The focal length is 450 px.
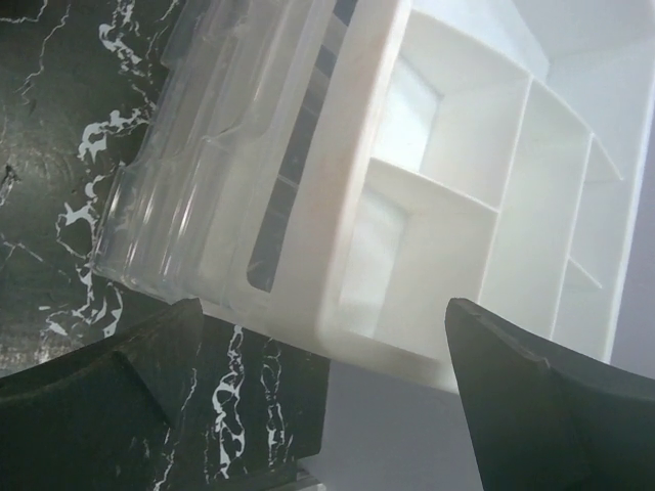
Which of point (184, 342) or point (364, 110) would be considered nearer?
point (184, 342)

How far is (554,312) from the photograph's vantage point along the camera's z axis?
0.195m

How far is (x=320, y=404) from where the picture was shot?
456 mm

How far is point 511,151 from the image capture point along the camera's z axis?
0.591 ft

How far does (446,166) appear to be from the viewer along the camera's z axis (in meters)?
0.201

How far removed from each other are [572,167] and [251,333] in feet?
0.933

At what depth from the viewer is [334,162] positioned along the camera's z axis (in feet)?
0.536

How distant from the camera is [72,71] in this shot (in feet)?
0.948

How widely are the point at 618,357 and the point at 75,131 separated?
377 millimetres

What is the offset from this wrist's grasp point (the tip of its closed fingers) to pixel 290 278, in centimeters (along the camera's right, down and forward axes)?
(-1.2, -0.8, 1.3)

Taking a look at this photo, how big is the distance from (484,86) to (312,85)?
83 millimetres

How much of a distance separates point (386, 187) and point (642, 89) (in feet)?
0.640

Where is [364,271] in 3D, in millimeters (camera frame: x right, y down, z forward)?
(16, 11, 195)

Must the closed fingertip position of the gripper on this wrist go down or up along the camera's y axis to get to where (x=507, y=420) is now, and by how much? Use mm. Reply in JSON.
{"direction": "down", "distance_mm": 19}

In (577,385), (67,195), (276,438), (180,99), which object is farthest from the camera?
(276,438)

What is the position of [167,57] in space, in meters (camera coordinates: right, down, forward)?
(-0.119, -0.140, 0.330)

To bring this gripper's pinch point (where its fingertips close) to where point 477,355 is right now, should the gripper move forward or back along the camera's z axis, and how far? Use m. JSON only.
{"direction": "back", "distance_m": 0.032}

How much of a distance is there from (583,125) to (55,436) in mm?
233

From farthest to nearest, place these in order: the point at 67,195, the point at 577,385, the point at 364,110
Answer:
the point at 67,195 → the point at 364,110 → the point at 577,385

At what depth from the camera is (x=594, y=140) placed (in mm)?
218

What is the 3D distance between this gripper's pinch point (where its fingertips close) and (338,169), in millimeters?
50

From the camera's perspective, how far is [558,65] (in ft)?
0.959

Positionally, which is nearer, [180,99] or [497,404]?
[497,404]

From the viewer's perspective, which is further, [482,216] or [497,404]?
[482,216]

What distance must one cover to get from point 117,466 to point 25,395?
0.031 metres

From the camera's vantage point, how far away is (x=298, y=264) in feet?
0.529

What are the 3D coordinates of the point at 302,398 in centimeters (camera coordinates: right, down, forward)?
(-2.5, 15.2, 43.9)
